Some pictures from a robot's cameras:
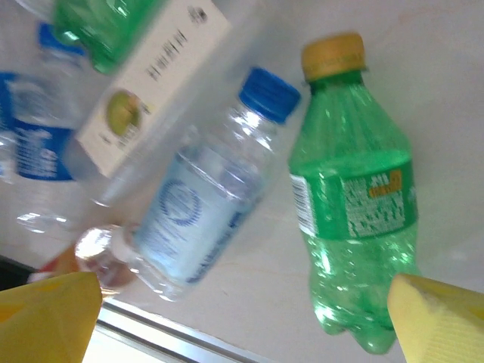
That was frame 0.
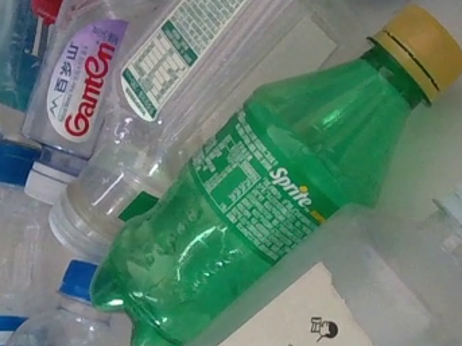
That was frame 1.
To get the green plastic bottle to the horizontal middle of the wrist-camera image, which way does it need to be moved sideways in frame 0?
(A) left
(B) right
B
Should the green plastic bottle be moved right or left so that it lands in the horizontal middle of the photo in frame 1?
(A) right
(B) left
B
